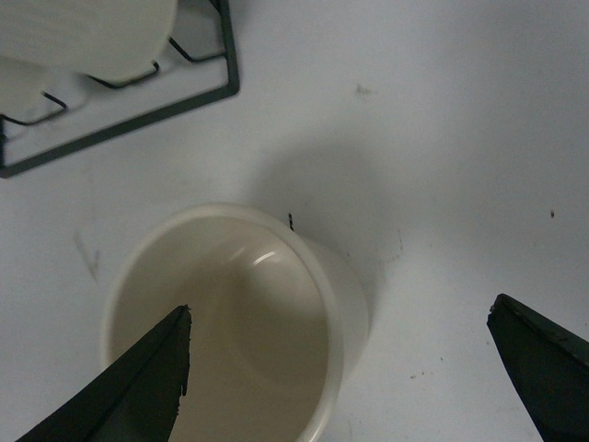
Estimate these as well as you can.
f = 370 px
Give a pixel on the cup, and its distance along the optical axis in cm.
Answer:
(x=231, y=322), 22.0 cm
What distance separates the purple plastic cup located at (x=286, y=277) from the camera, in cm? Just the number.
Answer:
can't see any purple plastic cup
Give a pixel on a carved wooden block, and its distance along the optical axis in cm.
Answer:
not visible
